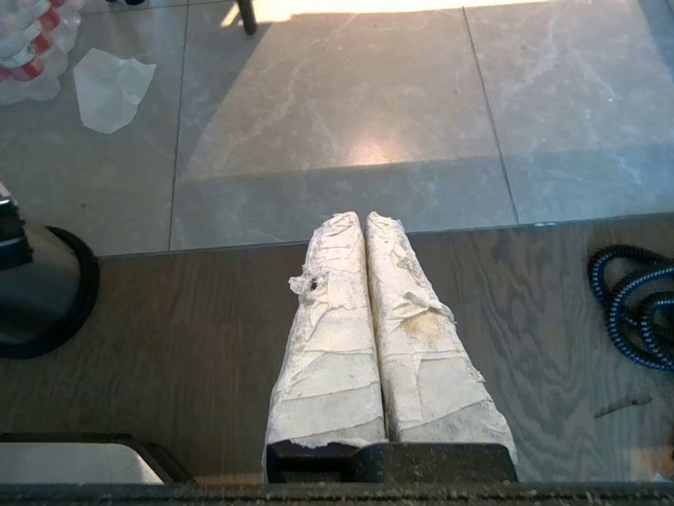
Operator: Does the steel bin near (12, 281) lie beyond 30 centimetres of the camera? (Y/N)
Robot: Y
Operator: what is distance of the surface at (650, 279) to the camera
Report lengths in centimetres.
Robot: 72.0
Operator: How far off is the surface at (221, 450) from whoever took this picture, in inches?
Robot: 26.9
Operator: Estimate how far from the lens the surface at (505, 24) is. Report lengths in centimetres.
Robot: 99.8
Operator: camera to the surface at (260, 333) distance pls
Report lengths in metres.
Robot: 0.749
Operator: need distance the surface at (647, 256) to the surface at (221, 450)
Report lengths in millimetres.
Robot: 760
